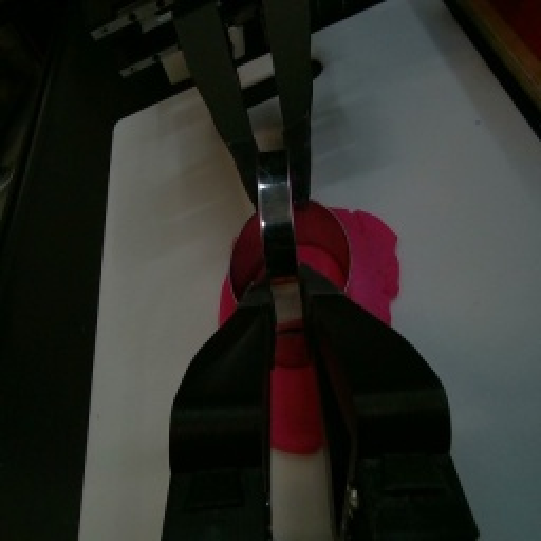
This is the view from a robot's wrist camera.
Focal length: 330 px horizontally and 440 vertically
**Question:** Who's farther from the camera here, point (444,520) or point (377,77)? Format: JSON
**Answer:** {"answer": "point (377,77)"}

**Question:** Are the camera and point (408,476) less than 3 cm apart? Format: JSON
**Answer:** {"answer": false}

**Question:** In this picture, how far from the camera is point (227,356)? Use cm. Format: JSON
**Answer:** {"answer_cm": 9.2}

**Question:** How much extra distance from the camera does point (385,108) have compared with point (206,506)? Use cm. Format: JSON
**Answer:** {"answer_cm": 18.6}

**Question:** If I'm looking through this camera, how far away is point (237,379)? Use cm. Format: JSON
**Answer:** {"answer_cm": 8.2}

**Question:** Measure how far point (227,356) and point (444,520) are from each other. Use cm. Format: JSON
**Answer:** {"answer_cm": 5.7}

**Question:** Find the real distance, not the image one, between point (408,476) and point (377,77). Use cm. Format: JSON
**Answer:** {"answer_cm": 25.4}

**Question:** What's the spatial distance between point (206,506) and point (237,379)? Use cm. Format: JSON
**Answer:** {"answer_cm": 2.3}

